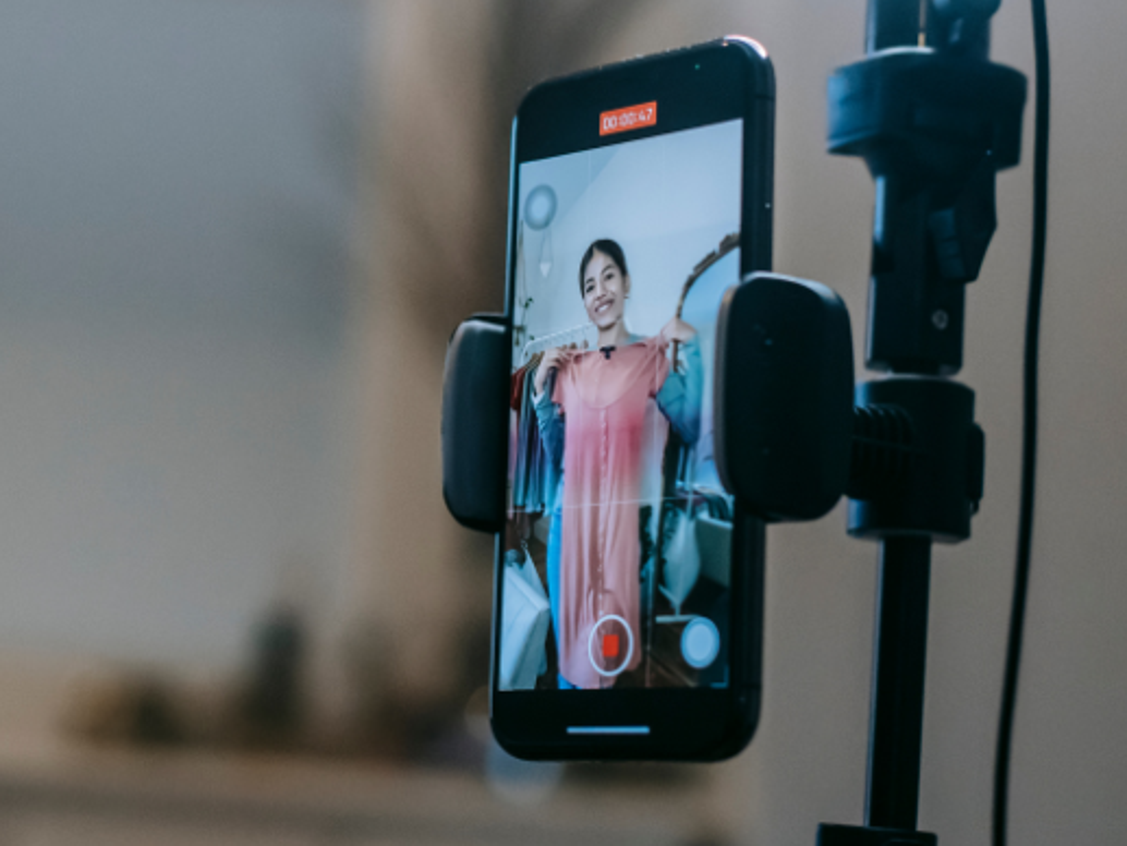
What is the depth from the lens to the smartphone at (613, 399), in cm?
76.0
